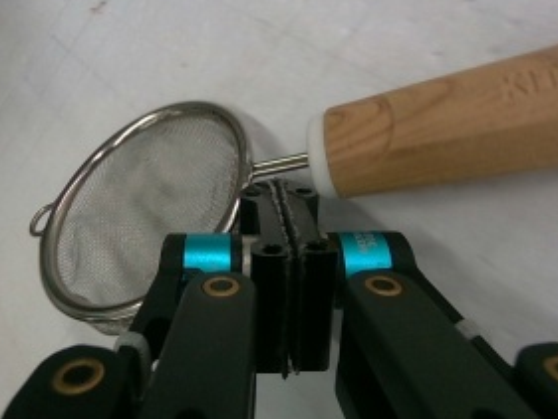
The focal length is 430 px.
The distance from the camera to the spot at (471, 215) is 3.7 inches.
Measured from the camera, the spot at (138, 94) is 6.0 inches away.
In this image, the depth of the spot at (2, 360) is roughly 6.0 inches.
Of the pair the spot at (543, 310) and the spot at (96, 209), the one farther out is the spot at (96, 209).
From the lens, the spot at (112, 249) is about 5.3 inches away.
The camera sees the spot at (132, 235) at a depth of 5.3 inches.
